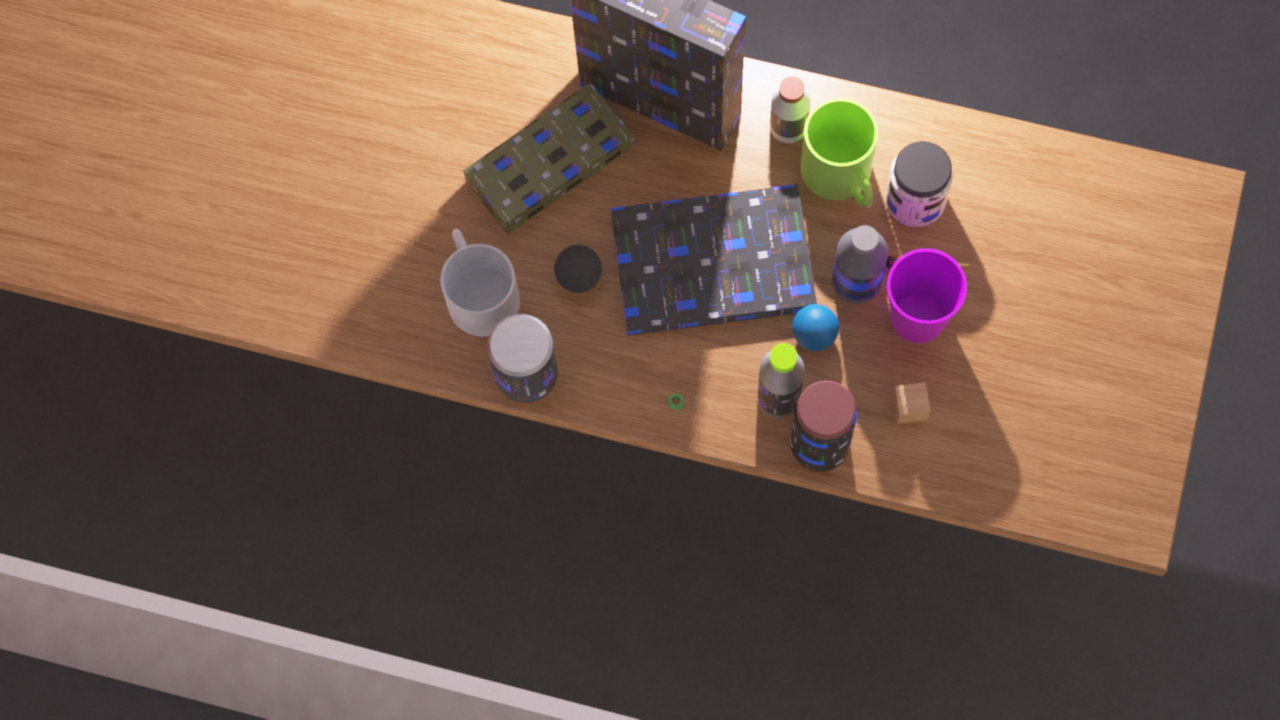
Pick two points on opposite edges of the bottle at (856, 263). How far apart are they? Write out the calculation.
True size: about 5.7 cm
Endpoints: (835, 260), (884, 268)
Apparent size = sqrt((884 - 835)^2 + (268 - 260)^2) = 50 px
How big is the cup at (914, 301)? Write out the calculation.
True size: about 10.2 cm
Endpoints: (894, 327), (950, 257)
Apparent size = sqrt((950 - 894)^2 + (327 - 257)^2) = 90 px
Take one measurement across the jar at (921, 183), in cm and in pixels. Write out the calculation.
True size: about 7.0 cm
Endpoints: (889, 177), (949, 189)
Apparent size = sqrt((949 - 889)^2 + (189 - 177)^2) = 61 px
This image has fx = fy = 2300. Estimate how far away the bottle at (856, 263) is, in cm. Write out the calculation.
Depth = focal length * true size / apparent size = 2300 * 5.7 / 50 = 262.2 cm
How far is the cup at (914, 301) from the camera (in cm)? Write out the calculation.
Depth = focal length * true size / apparent size = 2300 * 10.2 / 90 = 260.7 cm
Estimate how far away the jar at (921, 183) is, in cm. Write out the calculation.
Depth = focal length * true size / apparent size = 2300 * 7.0 / 61 = 263.9 cm
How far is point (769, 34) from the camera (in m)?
3.517
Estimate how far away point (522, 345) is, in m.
2.587
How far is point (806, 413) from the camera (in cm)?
251.8
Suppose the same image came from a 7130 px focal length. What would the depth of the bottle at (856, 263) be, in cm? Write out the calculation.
Depth = focal length * true size / apparent size = 7130 * 5.7 / 50 = 812.8 cm
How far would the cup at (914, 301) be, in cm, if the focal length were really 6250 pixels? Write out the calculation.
Depth = focal length * true size / apparent size = 6250 * 10.2 / 90 = 708.3 cm
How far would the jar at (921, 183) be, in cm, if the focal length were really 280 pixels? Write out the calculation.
Depth = focal length * true size / apparent size = 280 * 7.0 / 61 = 32.1 cm
